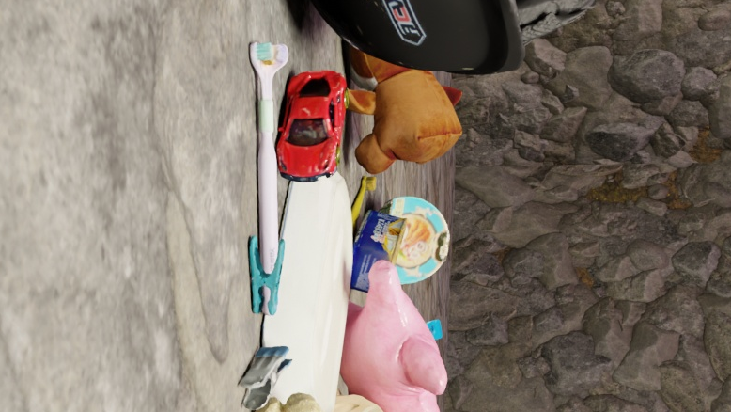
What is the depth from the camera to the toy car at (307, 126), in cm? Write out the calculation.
Edge pixels: (320, 70), (302, 182)
Real size across the view ≈ 8.7 cm
Size in pixels = √((320 - 302)² + (182 - 70)²) = 113 px
Focal length ≈ 860 px
Depth = focal length × real size / size in pixels = 860 × 8.7 / 113 = 66.2 cm
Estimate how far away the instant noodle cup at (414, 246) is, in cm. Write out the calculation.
Edge pixels: (402, 196), (422, 281)
Real size across the view ≈ 11.6 cm
Size in pixels = √((422 - 402)² + (281 - 196)²) = 87 px
Depth = focal length × real size / size in pixels = 860 × 11.6 / 87 = 114.7 cm
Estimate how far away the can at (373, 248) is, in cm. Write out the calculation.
Edge pixels: (387, 214), (360, 291)
Real size across the view ≈ 9.3 cm
Size in pixels = √((387 - 360)² + (291 - 214)²) = 82 px
Depth = focal length × real size / size in pixels = 860 × 9.3 / 82 = 97.5 cm
